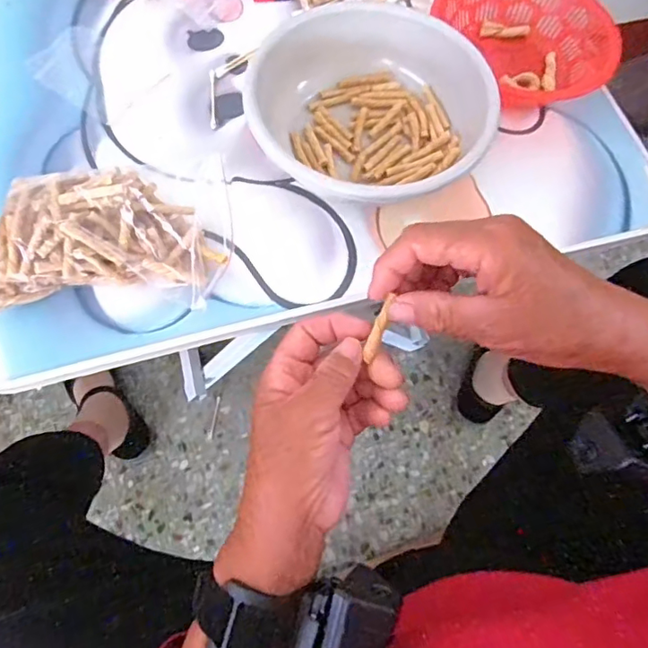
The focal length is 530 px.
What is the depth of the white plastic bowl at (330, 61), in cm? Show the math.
Edge pixels: (242, 103), (500, 103)
Actual size ≈ 21.3 cm
Size in the image = 500 − 242 = 258 px
Distance = focal length × actual size / size in the image = 530 × 21.3 / 258 = 43.8 cm
